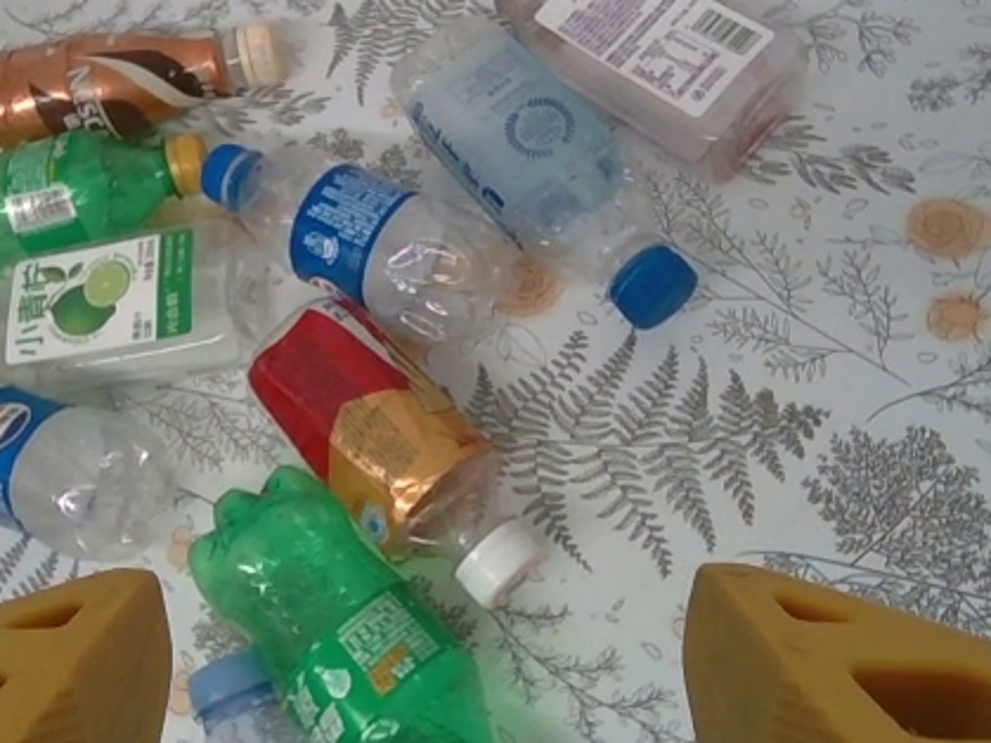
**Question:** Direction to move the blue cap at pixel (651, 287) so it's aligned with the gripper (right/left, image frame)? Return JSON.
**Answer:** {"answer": "left"}

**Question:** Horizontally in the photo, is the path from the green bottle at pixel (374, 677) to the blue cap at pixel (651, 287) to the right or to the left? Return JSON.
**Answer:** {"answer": "right"}

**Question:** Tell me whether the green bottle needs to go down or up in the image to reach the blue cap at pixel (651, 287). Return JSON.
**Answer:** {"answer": "up"}

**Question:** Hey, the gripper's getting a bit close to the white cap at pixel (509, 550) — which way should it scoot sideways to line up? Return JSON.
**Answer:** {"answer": "right"}

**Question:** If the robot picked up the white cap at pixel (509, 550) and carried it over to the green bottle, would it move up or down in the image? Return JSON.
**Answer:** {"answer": "down"}

